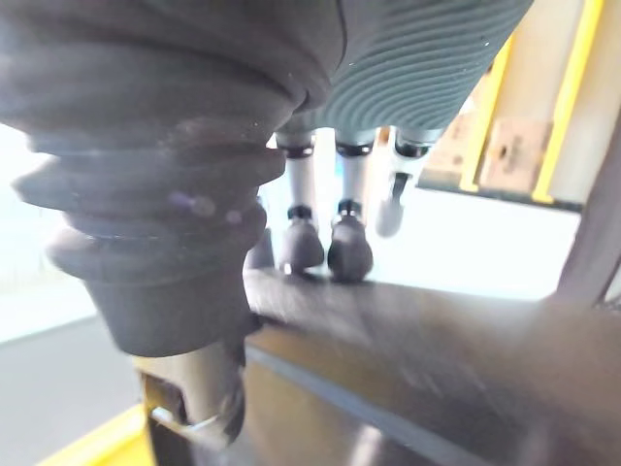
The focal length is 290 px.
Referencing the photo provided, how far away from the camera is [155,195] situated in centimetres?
6.3

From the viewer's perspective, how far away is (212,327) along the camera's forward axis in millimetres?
88

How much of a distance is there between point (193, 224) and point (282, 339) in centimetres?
5.4

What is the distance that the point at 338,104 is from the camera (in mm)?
112

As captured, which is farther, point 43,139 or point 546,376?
point 546,376

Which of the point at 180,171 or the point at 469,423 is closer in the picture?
the point at 180,171

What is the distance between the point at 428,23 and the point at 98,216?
9.4 centimetres

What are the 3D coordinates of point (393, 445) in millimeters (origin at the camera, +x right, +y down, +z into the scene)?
(26, 58, 86)

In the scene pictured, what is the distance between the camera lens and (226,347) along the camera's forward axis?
92 millimetres

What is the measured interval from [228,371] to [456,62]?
0.121 meters

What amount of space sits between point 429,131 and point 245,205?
0.299 ft

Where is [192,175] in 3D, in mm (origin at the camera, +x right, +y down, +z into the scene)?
(-24, -15, 63)

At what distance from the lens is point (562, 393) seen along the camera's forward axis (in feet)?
0.246

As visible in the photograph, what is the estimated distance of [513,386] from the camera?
81mm

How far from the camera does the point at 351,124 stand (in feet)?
0.412

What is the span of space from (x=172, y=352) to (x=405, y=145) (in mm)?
129

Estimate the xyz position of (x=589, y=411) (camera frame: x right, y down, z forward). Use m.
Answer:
(0.068, 0.039, 0.068)

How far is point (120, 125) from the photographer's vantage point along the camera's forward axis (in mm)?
55

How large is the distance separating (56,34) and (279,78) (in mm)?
41

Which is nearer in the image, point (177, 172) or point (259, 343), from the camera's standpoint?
point (177, 172)

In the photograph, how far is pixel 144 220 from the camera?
0.218 ft
